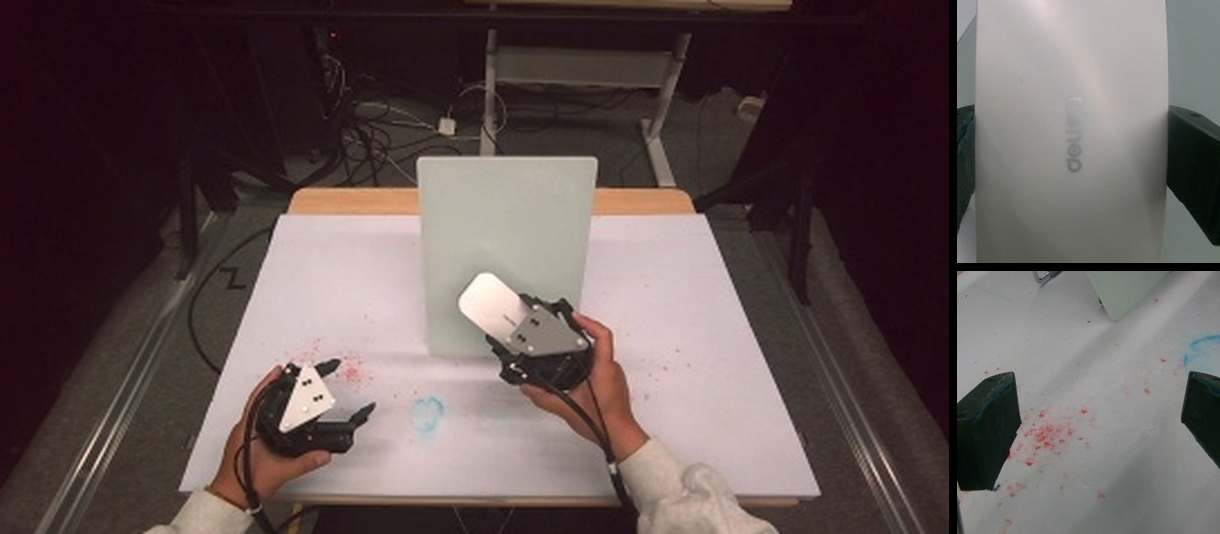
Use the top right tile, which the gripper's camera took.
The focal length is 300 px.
camera range to the eraser at (1071, 56) ... 9.2 centimetres.
estimated 3D distance, the spot at pixel (1001, 24) to the eraser at (1071, 56) ... 2.4 centimetres.
distance the spot at pixel (1142, 246) to the spot at pixel (1083, 61) ... 6.1 centimetres.
est. distance the spot at pixel (1148, 214) to the spot at pixel (1024, 226) ... 3.9 centimetres.
the spot at pixel (1120, 215) z-depth ... 9.6 centimetres.
depth to the spot at pixel (1148, 214) ... 9.8 centimetres.
